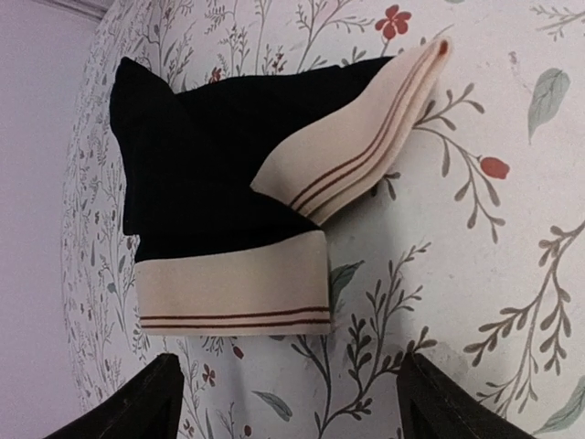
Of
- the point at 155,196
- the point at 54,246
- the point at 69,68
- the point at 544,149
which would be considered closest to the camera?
the point at 544,149

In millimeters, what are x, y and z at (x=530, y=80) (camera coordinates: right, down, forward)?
(86, -48, 81)

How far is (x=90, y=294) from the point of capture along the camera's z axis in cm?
32.5

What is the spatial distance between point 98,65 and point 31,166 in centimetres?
22.0

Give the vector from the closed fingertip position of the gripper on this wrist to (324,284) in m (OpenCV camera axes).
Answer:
(0.011, -0.028, 0.009)

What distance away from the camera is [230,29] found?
0.189m

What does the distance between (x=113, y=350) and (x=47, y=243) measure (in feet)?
1.009

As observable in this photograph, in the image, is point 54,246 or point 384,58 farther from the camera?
point 54,246

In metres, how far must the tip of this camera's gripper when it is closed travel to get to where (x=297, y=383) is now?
0.046

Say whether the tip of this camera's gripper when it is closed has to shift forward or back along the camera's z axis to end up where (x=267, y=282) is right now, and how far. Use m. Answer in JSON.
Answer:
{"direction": "forward", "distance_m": 0.020}

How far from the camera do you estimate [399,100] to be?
0.295 feet

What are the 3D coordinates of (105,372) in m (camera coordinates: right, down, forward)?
(-0.218, 0.186, 0.292)

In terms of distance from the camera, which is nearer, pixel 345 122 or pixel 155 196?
pixel 345 122

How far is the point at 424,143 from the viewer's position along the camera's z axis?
106mm

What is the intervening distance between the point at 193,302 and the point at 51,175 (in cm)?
53.5

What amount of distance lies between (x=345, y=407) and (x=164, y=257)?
0.337ft

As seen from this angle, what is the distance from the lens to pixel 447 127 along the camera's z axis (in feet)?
0.332

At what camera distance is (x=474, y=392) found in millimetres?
85

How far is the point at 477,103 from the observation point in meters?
0.094

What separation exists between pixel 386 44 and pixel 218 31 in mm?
137

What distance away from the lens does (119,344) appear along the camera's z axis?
26.1 centimetres

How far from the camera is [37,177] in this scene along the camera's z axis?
43.7 centimetres

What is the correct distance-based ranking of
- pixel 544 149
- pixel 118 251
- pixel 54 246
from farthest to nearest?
pixel 54 246, pixel 118 251, pixel 544 149

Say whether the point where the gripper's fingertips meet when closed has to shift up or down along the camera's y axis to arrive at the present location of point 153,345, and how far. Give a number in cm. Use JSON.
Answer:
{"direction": "down", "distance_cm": 5.1}

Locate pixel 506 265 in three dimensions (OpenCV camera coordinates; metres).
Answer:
(0.072, 0.017, 0.085)

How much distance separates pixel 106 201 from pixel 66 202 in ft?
0.789

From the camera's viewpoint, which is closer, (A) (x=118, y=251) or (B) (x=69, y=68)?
(A) (x=118, y=251)
